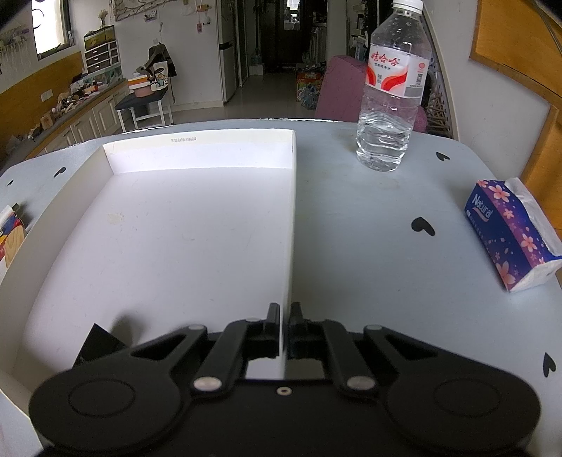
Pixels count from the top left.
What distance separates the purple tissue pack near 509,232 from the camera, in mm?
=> Around 182 millimeters.
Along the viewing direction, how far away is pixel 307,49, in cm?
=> It's roughly 314.4 centimeters from the lens.
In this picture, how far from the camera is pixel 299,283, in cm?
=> Its depth is about 20.5 centimeters.
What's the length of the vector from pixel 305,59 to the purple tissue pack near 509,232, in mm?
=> Just about 4081 millimeters.
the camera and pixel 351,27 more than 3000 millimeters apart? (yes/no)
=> No
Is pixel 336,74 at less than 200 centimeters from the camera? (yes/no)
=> Yes
